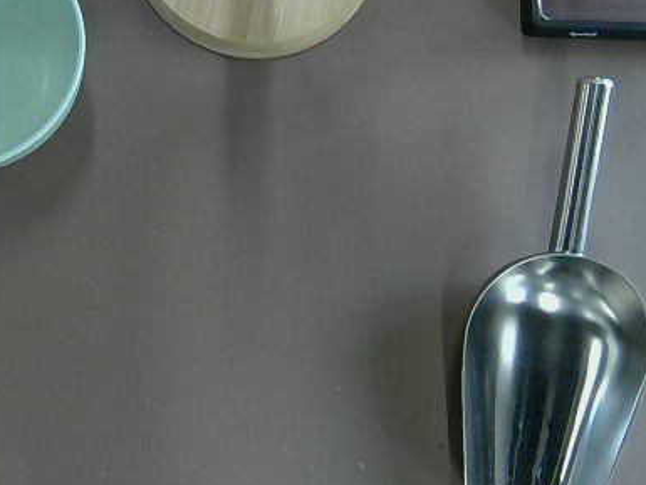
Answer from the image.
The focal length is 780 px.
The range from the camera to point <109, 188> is 43.5 cm.
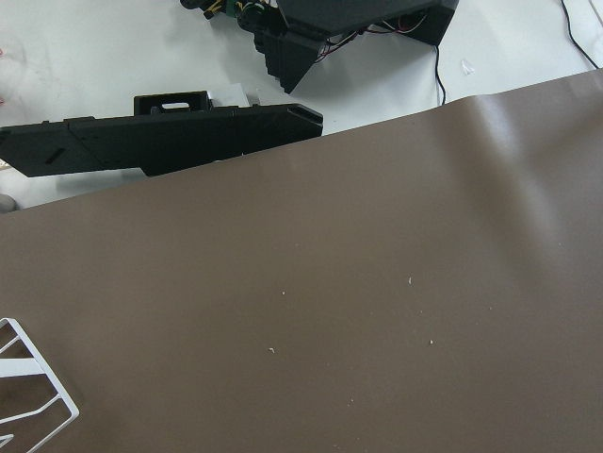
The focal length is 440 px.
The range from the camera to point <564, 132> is 56.8 cm.
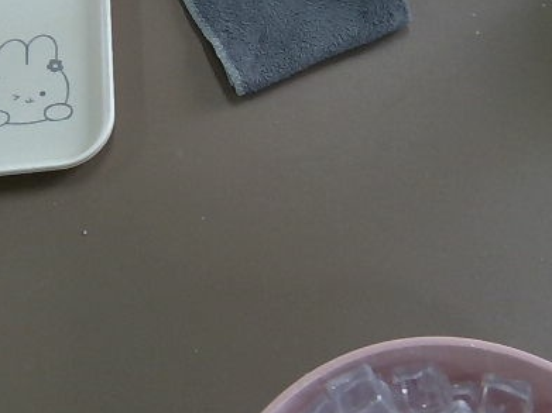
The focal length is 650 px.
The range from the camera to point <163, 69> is 41.4 cm.
